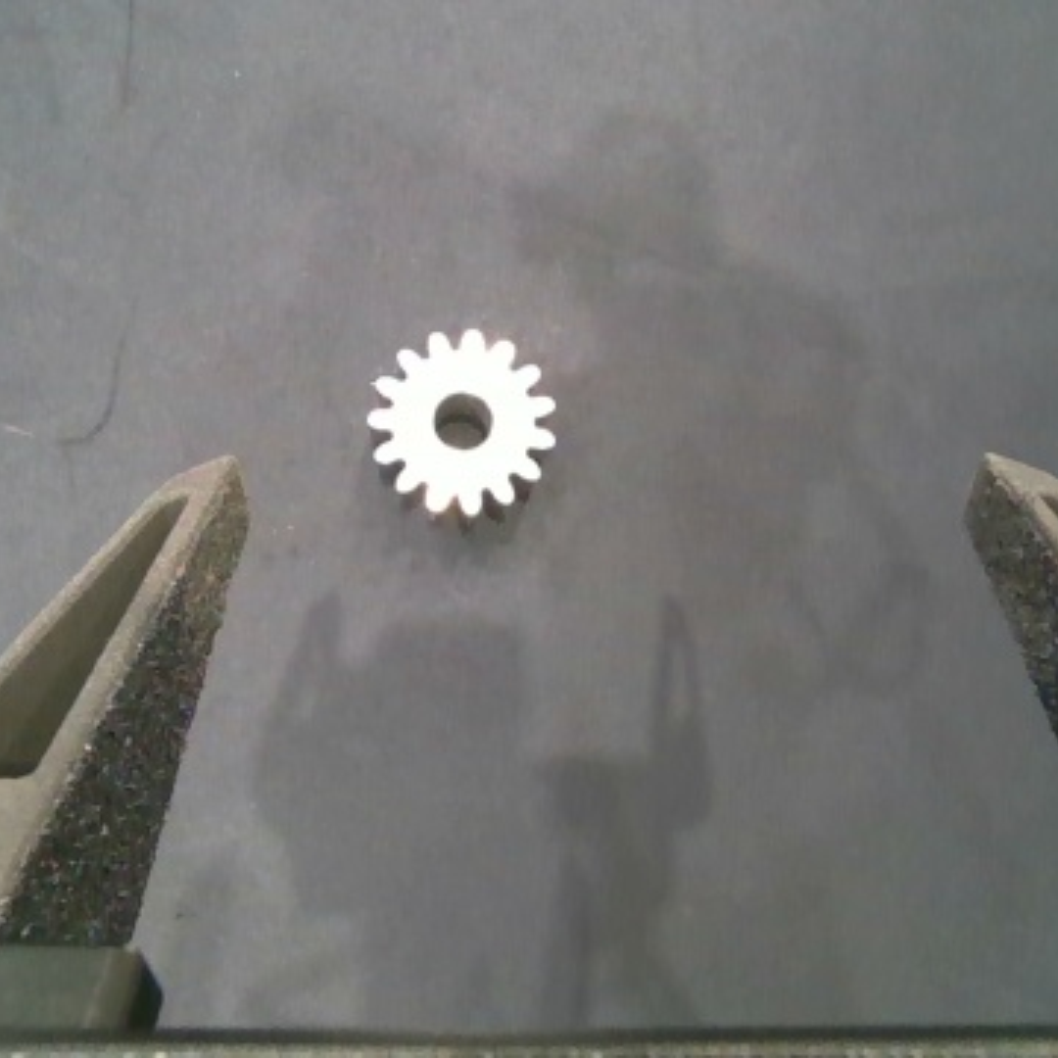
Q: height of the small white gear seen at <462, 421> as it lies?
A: 3.1cm
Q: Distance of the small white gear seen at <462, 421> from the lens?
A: 27.6cm
